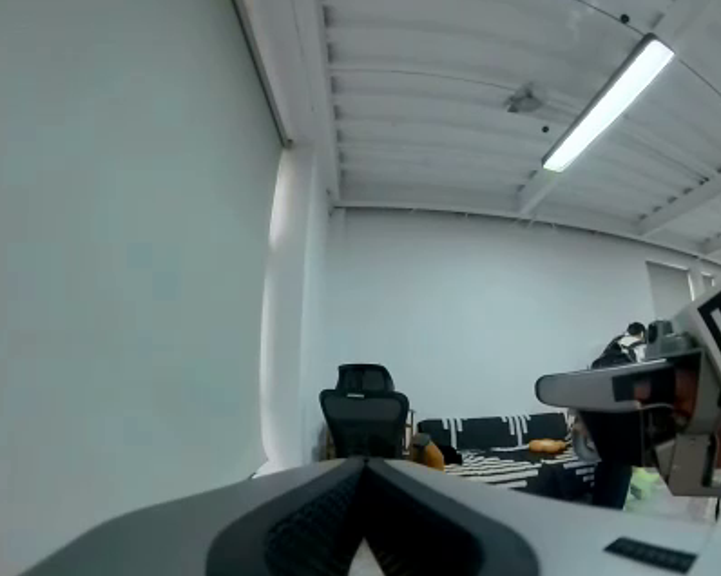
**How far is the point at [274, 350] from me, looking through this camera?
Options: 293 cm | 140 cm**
140 cm

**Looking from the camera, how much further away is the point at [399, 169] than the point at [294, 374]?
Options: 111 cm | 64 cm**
111 cm

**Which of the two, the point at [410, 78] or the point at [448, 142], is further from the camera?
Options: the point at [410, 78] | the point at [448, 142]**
the point at [448, 142]

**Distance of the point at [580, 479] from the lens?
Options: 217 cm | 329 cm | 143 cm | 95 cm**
143 cm

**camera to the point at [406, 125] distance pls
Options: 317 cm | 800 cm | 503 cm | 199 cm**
199 cm

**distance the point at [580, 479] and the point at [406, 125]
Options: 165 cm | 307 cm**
307 cm

